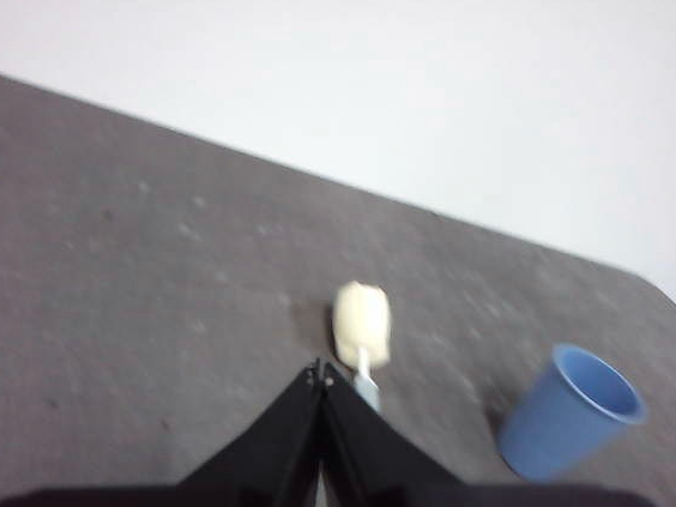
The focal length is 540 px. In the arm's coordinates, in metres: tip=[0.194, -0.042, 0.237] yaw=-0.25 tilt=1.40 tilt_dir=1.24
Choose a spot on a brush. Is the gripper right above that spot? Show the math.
Brush: pixel (360, 332)
Spot straight below the gripper: below the image
Gap right in the image ≈ 0.116 m
Gap up in the image ≈ 0.301 m
Image right, in the arm's axes = (cos(yaw), sin(yaw)) = (cos(-0.25), sin(-0.25)) = (0.969, -0.247)
Image up, in the arm's axes = (-sin(yaw), cos(yaw)) = (0.247, 0.969)
Move = gap right × image right + gap up × image up = 0.116 × (0.969, -0.247) + 0.301 × (0.247, 0.969) = (0.187, 0.263) m
Goal = tip + move = (0.194, -0.042) + (0.187, 0.263) = (0.381, 0.221) m
Distance to move = √(0.187² + 0.263²) = 0.323 m
Lined up (within 0.02 m)? 0.323 ≥ 0.02, so no
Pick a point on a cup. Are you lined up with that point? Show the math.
Cup: pixel (569, 411)
Spot straight below the gripper: below the image
Gap right in the image ≈ 0.278 m
Gap up in the image ≈ 0.229 m
Image right, in the arm's axes = (cos(yaw), sin(yaw)) = (cos(-0.25), sin(-0.25)) = (0.969, -0.247)
Image up, in the arm's axes = (-sin(yaw), cos(yaw)) = (0.247, 0.969)
Move = gap right × image right + gap up × image up = 0.278 × (0.969, -0.247) + 0.229 × (0.247, 0.969) = (0.326, 0.153) m
Goal = tip + move = (0.194, -0.042) + (0.326, 0.153) = (0.520, 0.111) m
Distance to move = √(0.326² + 0.153²) = 0.360 m
Lined up (within 0.02 m)? 0.360 ≥ 0.02, so no
